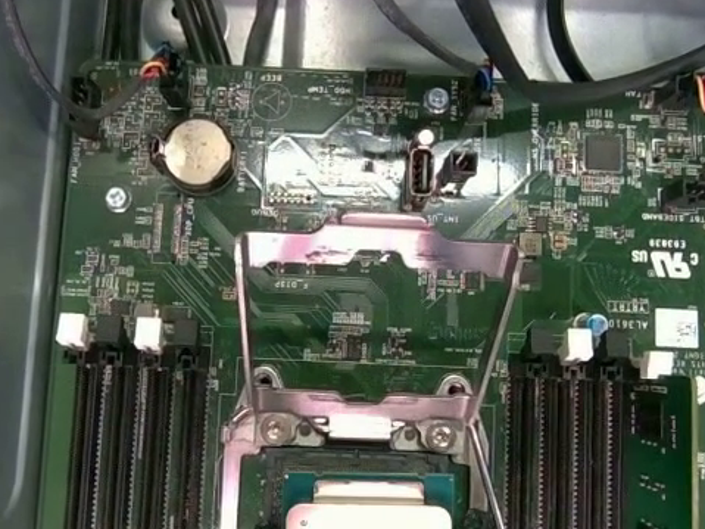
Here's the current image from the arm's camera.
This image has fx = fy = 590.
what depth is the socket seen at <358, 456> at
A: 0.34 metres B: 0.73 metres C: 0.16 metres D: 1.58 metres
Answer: C
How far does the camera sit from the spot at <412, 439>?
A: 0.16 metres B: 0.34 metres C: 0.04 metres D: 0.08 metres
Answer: A
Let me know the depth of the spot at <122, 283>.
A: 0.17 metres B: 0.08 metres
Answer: A
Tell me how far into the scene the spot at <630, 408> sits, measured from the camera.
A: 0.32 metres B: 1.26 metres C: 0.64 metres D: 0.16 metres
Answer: D
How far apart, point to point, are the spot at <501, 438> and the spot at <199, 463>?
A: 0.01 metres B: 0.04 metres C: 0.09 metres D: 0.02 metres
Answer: C
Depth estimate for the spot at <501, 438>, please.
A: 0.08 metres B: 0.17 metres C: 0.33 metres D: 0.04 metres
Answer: B
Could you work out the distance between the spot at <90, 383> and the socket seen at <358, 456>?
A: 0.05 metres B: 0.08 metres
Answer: B
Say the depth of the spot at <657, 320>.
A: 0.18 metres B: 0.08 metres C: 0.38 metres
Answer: A
